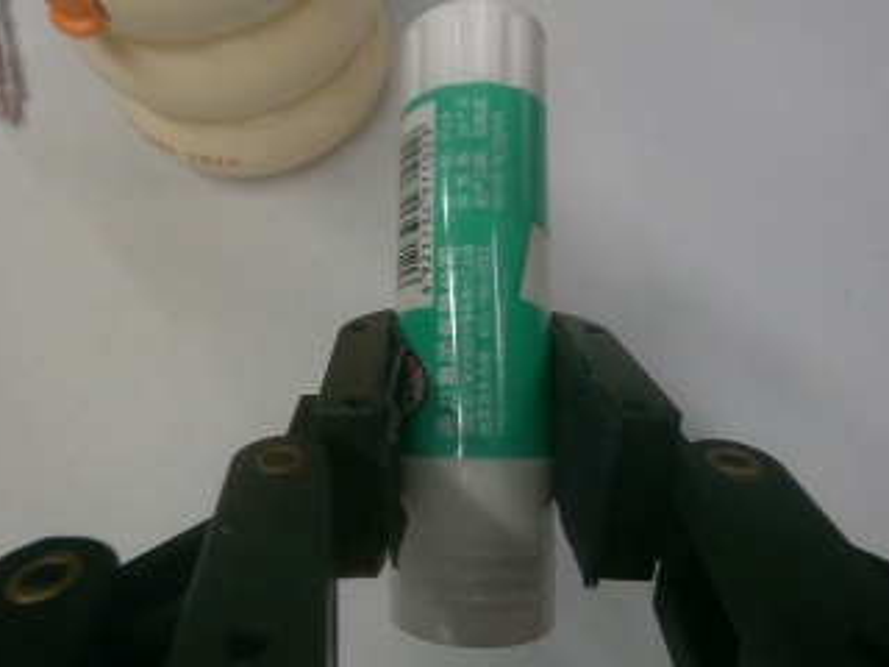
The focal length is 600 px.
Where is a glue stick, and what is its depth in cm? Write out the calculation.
Location: (473, 576)
Edges: (401, 323), (545, 323)
Size in the image = 545 - 401 = 144 px
True size: about 2.3 cm
Distance from the camera = focal length * true size / size in the image = 600 * 2.3 / 144 = 9.6 cm
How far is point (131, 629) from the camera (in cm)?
6.2
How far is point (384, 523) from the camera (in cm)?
8.1
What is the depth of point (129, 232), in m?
0.22
